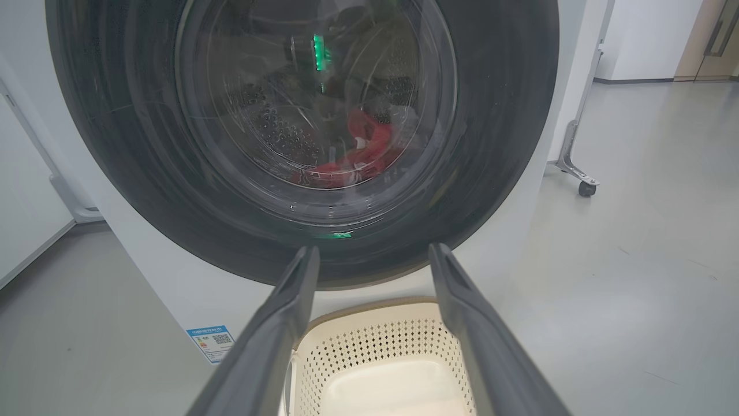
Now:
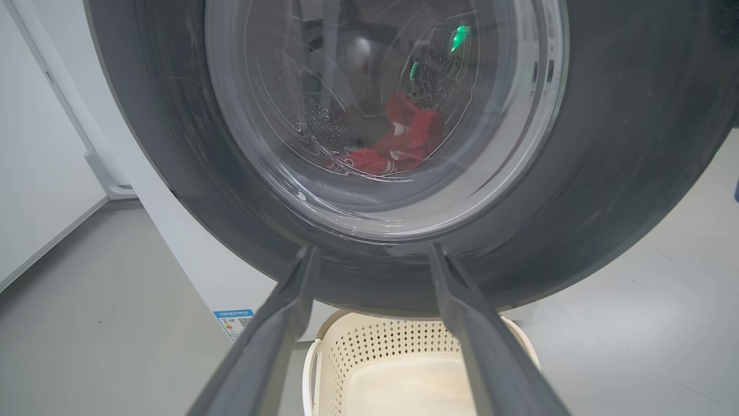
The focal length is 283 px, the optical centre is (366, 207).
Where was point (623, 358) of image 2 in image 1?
[586, 347]
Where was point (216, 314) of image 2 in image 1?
[189, 333]
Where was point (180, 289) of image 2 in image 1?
[152, 312]
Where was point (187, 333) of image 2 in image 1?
[161, 355]
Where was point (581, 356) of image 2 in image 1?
[548, 348]
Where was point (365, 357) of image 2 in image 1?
[342, 365]
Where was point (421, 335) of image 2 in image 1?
[395, 339]
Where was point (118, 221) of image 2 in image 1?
[86, 244]
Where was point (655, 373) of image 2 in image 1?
[616, 359]
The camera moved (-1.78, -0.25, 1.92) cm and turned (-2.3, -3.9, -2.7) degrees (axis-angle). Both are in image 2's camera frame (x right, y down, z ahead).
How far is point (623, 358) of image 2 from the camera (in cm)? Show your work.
In image 1: (586, 347)
Lens distortion: too large to triangulate
Depth ≈ 45.3 cm
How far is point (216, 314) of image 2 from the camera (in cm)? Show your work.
In image 1: (189, 333)
Lens distortion: small
Without the rotation = (189, 333) rotated by (2.3, 3.9, 2.7) degrees = (212, 308)
Parallax in y = 308 − 314 = -6 px, too small to triangulate
Depth ≈ 44.8 cm
